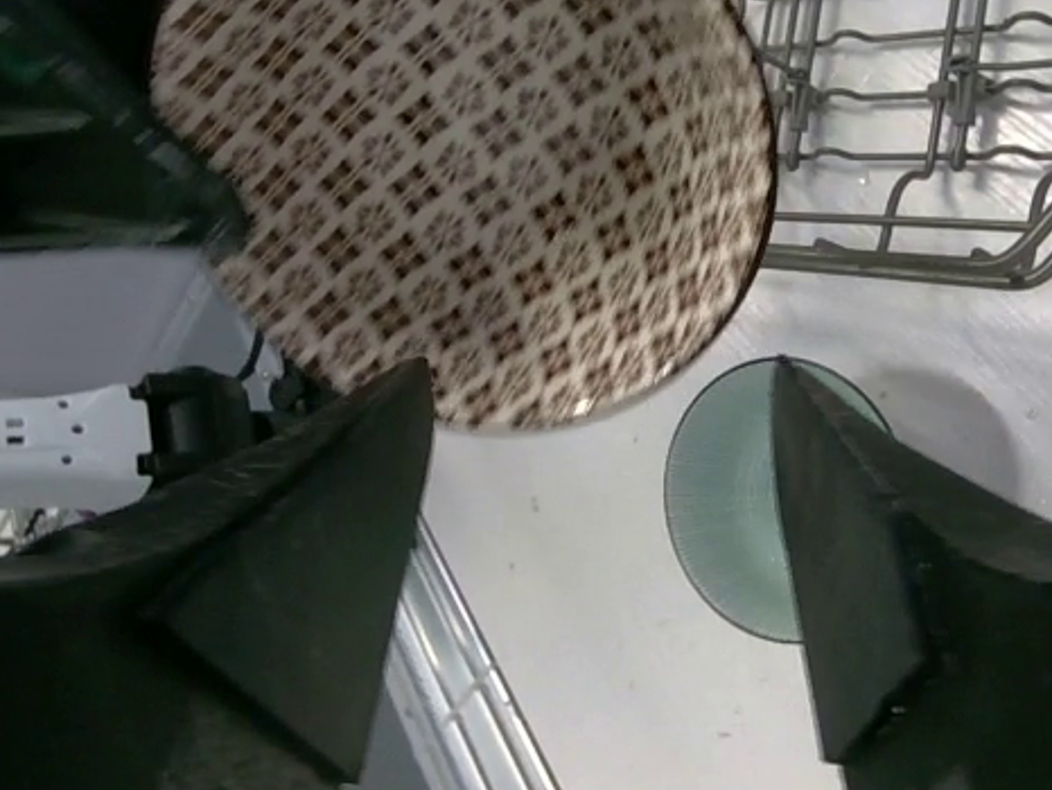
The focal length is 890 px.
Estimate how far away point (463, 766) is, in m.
0.521
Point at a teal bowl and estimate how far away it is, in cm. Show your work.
Location: (719, 490)
Opposite edges: (715, 379), (737, 627)
Size in pixels = √((737 − 715)² + (627 − 379)²) = 249 px
Physical size ≈ 10.2 cm
Distance = focal length × physical size / size in pixels = 890 × 10.2 / 249 = 36.5 cm
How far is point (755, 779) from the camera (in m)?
0.407
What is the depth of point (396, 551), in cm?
12.8
